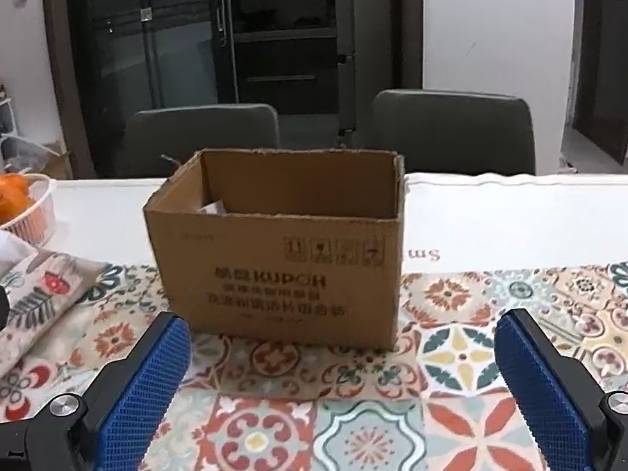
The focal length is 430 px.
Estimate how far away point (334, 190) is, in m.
0.477
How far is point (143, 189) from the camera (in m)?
0.754
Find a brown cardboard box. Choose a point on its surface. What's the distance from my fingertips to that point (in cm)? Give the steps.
Where the fingertips would meet: at (344, 316), depth ≈ 12.9 cm
Brown cardboard box: at (301, 254), depth ≈ 34.7 cm
Forward = object depth − fingertip depth = 34.7 − 12.9 = 21.8 cm
Right of the fingertips ≈ -3.3 cm
Down from the fingertips ≈ 0.9 cm
Straight-line distance = √(forward² + right² + down²) = √(21.8² + (-3.3)² + 0.9²) = 22.1 cm
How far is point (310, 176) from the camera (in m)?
0.472
